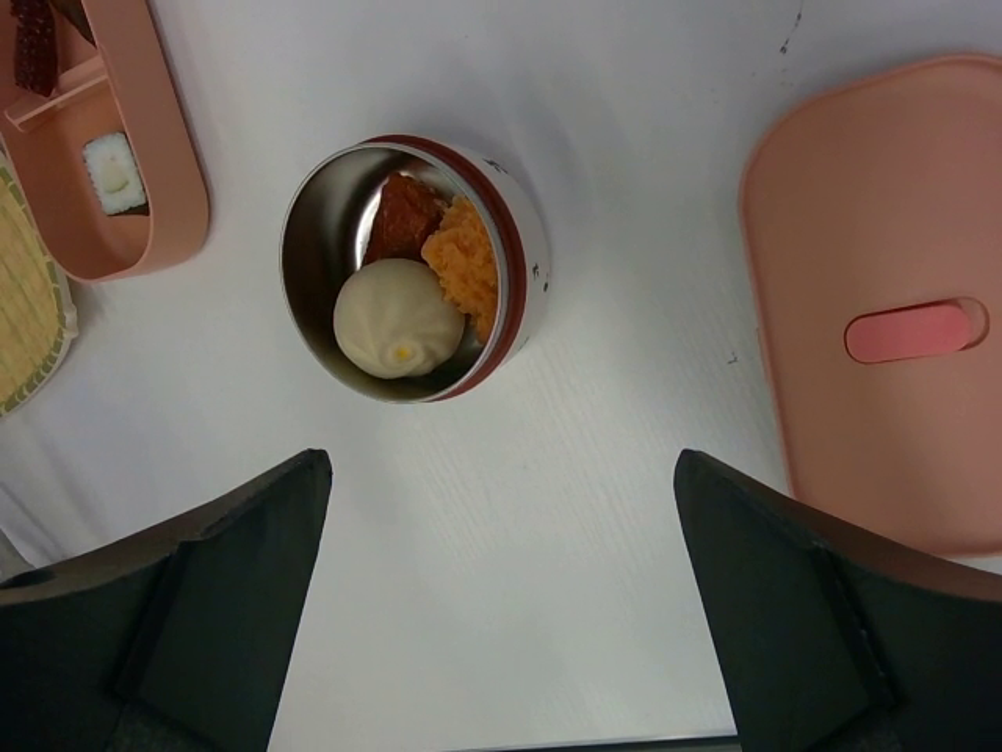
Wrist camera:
[INFO] nearer the camera, the round bowl at (329, 223) or the sushi block at (110, 160): round bowl
[INFO] the round bowl at (329, 223) grip opening (millimeters): 120
